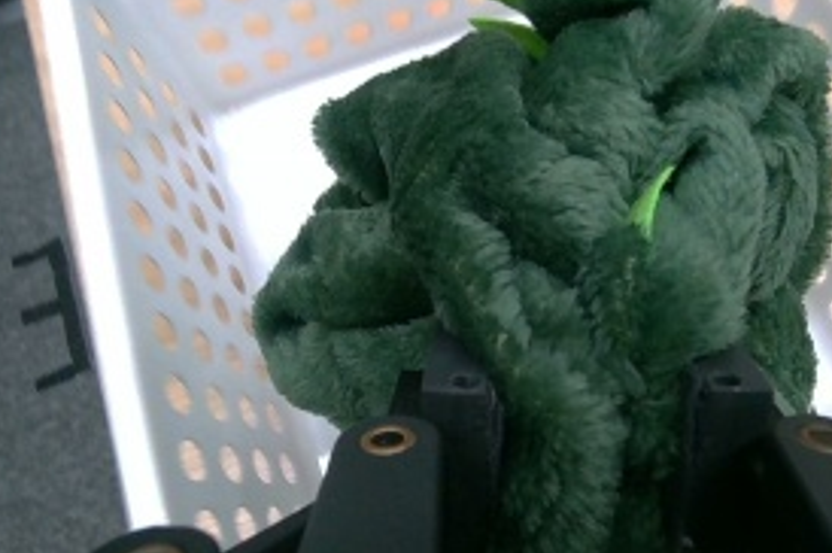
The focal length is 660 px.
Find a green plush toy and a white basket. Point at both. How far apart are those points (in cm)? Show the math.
Green plush toy: pixel (575, 208), depth ≈ 7.4 cm
White basket: pixel (204, 31), depth ≈ 19.3 cm
Gap in the image plane ≈ 11.7 cm
Depth gap = 19.3 - 7.4 = 11.9 cm
Straight-line distance = sqrt(gap in the image plane^2 + depth gap^2) = sqrt(11.7^2 + 11.9^2) = 16.7 cm
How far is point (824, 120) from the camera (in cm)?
10.2
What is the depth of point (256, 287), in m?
0.203
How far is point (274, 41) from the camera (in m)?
0.204
